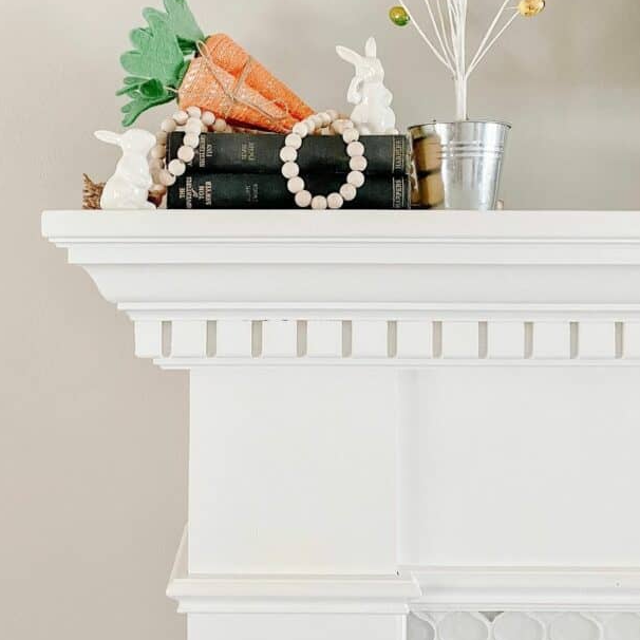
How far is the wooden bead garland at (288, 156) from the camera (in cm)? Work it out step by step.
Edges: (151, 156), (365, 162)
Physical size: about 17.3 cm
Size in the image = sqrt((365 - 151)^2 + (162 - 156)^2) = 214 px
Focal length: about 900 px
Depth = focal length * physical size / size in the image = 900 * 17.3 / 214 = 72.8 cm
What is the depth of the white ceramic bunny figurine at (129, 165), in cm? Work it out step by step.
Edges: (129, 128), (129, 210)
Physical size: about 6.5 cm
Size in the image = 210 - 128 = 82 px
Depth = focal length * physical size / size in the image = 900 * 6.5 / 82 = 71.3 cm
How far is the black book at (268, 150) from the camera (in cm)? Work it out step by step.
Edges: (166, 153), (409, 156)
Physical size: about 19.7 cm
Size in the image = sqrt((409 - 166)^2 + (156 - 153)^2) = 243 px
Depth = focal length * physical size / size in the image = 900 * 19.7 / 243 = 73.0 cm
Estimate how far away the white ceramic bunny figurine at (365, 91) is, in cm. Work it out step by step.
Edges: (368, 38), (388, 134)
Physical size: about 8.6 cm
Size in the image = sqrt((388 - 368)^2 + (134 - 38)^2) = 98 px
Depth = focal length * physical size / size in the image = 900 * 8.6 / 98 = 79.0 cm
